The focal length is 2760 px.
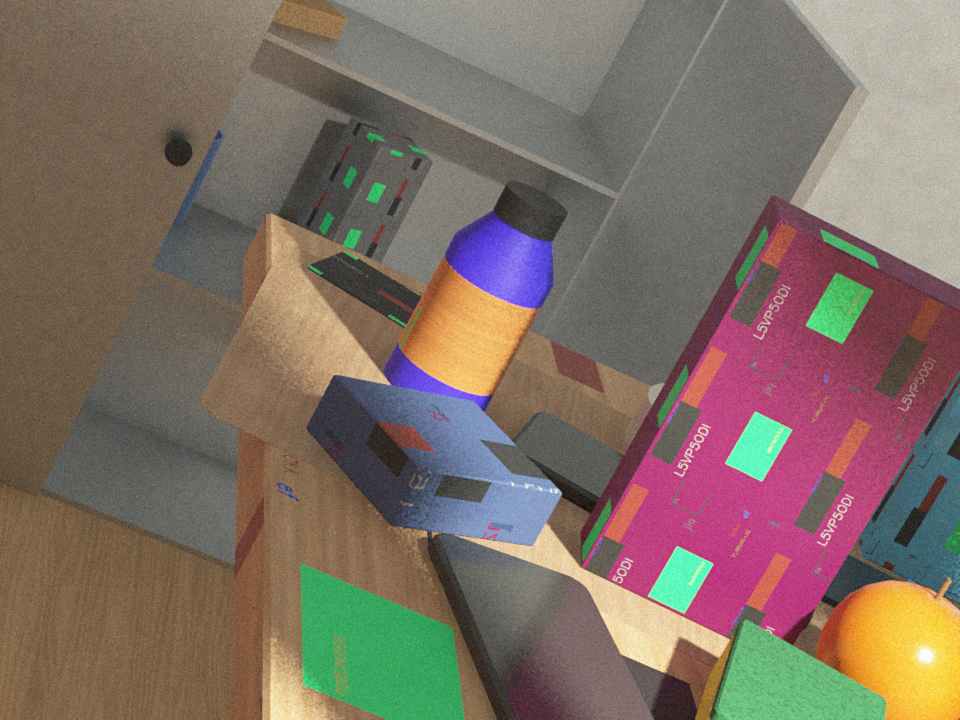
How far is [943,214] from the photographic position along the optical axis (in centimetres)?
408.2

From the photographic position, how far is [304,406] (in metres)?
1.149

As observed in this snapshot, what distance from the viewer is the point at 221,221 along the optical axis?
3.048 meters

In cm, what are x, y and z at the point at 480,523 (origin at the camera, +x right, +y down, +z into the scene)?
(0.0, 6.6, 110.6)

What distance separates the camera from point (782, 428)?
1114 mm

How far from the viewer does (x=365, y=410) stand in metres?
1.101

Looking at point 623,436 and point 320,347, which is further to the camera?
point 623,436

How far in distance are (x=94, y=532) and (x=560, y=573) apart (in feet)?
6.017

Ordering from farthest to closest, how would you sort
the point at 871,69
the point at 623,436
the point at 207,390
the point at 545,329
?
the point at 871,69
the point at 545,329
the point at 623,436
the point at 207,390

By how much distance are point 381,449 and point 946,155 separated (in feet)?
10.044

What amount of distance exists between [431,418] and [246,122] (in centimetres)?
194.1

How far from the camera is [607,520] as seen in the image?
1130 mm

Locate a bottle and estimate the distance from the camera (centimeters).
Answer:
(481, 300), 119.9 centimeters

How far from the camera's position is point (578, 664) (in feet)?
3.367

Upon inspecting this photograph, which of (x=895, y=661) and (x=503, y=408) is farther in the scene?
(x=503, y=408)

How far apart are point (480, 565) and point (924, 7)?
3014 millimetres

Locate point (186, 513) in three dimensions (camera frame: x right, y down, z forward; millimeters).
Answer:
(-320, 168, 3012)

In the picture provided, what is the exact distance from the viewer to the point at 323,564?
40.04 inches
